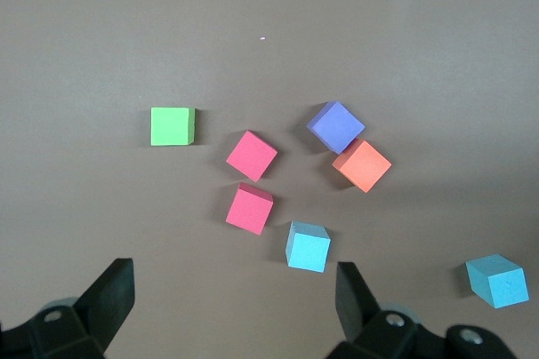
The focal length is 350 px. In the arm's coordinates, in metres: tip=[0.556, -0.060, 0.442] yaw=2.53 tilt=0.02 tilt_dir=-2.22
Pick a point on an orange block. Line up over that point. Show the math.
Orange block: pixel (359, 163)
Where the gripper would land: (251, 172)
Error right in the image ≈ 0.174 m
Error up in the image ≈ 0.011 m
Image right, in the arm's axes = (cos(yaw), sin(yaw)) = (cos(2.53), sin(2.53)) = (-0.819, 0.574)
Image up, in the arm's axes = (-sin(yaw), cos(yaw)) = (-0.574, -0.819)
Move = error right × image right + error up × image up = 0.174 × (-0.819, 0.574) + 0.011 × (-0.574, -0.819) = (-0.149, 0.091) m
New position = tip + move = (0.556, -0.060) + (-0.149, 0.091) = (0.407, 0.031) m
Length of the move = √((-0.149)² + 0.091²) = 0.175 m
Lined up to begin with (within 0.02 m)? 0.175 ≥ 0.02, so no
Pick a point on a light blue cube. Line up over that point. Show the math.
Light blue cube: pixel (309, 239)
Where the gripper would land: (251, 172)
Error right in the image ≈ 0.092 m
Error up in the image ≈ -0.112 m
Image right, in the arm's axes = (cos(yaw), sin(yaw)) = (cos(2.53), sin(2.53)) = (-0.819, 0.574)
Image up, in the arm's axes = (-sin(yaw), cos(yaw)) = (-0.574, -0.819)
Move = error right × image right + error up × image up = 0.092 × (-0.819, 0.574) + (-0.112) × (-0.574, -0.819) = (-0.011, 0.145) m
New position = tip + move = (0.556, -0.060) + (-0.011, 0.145) = (0.545, 0.085) m
Length of the move = √((-0.011)² + 0.145²) = 0.145 m
Lined up to begin with (within 0.02 m)? 0.145 ≥ 0.02, so no
